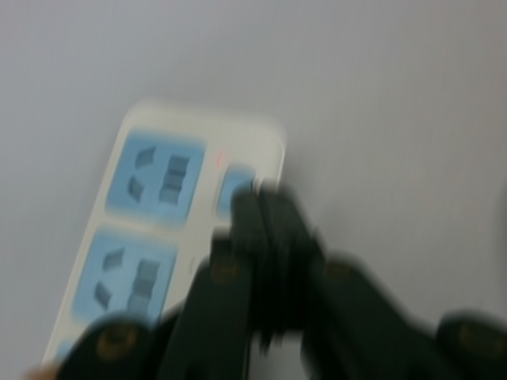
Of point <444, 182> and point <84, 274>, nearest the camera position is point <84, 274>.
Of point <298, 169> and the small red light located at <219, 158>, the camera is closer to the small red light located at <219, 158>.
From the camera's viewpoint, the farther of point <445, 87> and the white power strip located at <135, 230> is point <445, 87>.
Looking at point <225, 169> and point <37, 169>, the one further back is point <37, 169>.
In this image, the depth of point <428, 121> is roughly 16.9 cm.
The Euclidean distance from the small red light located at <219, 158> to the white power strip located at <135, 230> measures 4.3 cm.
